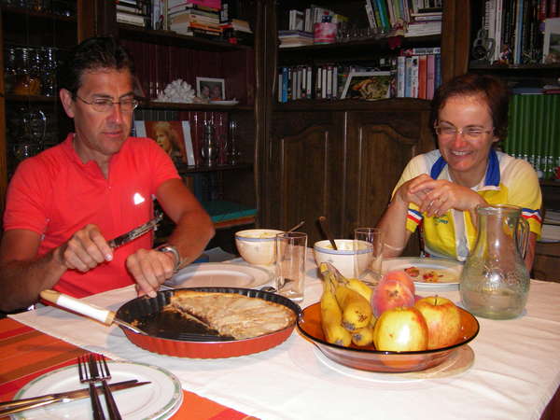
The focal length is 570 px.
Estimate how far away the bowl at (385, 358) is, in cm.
81.8
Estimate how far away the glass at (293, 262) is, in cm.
108.3
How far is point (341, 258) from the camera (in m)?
1.210
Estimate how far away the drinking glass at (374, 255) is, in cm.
119.7
